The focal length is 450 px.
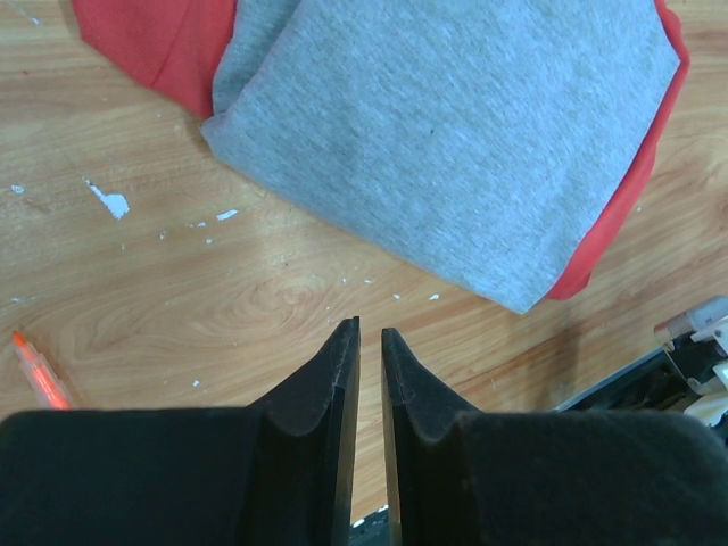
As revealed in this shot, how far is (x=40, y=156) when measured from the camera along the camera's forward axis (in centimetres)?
15.0

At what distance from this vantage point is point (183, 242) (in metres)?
0.18

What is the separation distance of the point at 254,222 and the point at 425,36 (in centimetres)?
10.1

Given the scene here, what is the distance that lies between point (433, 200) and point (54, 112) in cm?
14.4

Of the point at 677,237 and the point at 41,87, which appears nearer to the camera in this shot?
the point at 41,87

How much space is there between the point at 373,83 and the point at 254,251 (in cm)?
8.7

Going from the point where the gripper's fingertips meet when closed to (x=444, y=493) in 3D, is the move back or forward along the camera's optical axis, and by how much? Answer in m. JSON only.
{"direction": "back", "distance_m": 0.112}

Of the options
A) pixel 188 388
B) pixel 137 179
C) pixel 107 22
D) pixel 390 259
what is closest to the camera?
pixel 107 22

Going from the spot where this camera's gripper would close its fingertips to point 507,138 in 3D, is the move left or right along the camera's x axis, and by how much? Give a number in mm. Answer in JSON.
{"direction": "right", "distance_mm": 62}

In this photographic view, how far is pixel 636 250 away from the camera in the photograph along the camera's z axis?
34.4 cm

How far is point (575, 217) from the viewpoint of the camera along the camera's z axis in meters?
0.25

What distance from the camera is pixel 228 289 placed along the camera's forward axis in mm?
197

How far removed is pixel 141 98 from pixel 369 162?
0.09 m

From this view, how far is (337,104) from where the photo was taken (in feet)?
0.52

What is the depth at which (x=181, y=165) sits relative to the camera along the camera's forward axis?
172mm

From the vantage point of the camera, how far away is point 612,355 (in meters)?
0.37

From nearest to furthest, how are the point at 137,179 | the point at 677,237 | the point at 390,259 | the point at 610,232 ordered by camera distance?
the point at 137,179, the point at 390,259, the point at 610,232, the point at 677,237

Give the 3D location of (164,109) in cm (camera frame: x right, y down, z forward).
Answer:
(-7.7, -6.2, 16.4)

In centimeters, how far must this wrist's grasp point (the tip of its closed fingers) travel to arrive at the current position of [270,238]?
7.5

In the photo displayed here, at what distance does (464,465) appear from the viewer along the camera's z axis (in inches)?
1.25

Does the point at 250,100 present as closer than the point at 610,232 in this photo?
Yes

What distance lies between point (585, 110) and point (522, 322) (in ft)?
0.47

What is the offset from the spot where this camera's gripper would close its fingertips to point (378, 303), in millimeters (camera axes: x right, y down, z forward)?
(5, -5, 89)

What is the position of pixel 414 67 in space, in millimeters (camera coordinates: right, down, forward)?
(16, -79, 167)

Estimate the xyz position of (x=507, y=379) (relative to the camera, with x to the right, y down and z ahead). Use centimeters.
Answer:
(9.7, 7.2, 31.4)

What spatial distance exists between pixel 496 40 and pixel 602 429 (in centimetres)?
18.2

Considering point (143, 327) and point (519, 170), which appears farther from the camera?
point (519, 170)
